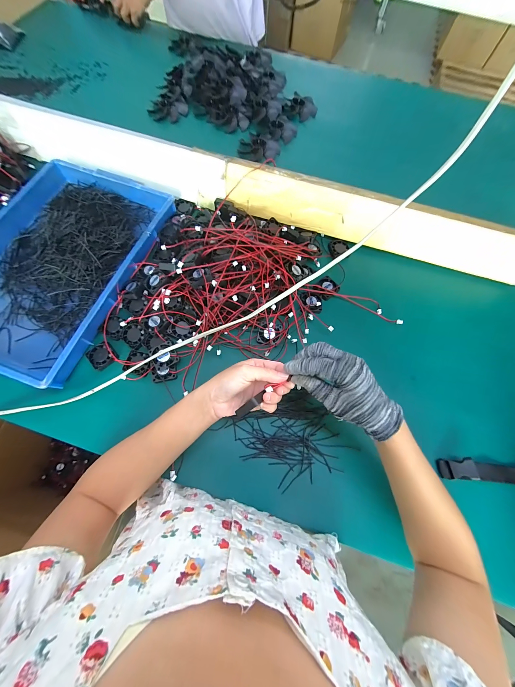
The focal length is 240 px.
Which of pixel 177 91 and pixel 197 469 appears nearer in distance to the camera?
pixel 197 469

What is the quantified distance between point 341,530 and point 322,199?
563 mm

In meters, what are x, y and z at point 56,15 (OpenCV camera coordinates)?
(-0.698, -1.141, 0.820)

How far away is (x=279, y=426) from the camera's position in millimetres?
383

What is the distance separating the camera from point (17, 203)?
1.567 feet

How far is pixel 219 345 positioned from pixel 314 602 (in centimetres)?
32.3

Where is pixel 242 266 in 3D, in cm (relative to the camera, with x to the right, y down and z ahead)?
(-2.5, -13.2, 40.5)

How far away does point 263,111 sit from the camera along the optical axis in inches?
24.56

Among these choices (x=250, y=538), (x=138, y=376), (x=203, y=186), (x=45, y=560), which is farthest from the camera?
(x=203, y=186)

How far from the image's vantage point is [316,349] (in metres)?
0.281

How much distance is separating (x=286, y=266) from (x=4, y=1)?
1.345 m

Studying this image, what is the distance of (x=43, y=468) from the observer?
0.881 metres

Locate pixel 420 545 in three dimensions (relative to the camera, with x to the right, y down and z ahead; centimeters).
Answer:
(19.4, 24.0, 28.0)

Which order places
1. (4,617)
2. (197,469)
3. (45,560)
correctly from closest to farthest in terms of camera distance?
(4,617), (45,560), (197,469)

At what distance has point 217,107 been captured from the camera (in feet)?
2.103

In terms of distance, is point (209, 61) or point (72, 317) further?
point (209, 61)

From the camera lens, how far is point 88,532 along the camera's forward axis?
0.265m

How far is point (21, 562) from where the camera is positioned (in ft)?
0.612

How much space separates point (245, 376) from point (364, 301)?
0.308 meters

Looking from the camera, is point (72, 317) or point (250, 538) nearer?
point (250, 538)

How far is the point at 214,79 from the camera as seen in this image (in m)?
0.660

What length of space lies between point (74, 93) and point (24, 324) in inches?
29.16

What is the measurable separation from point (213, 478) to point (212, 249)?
1.232ft
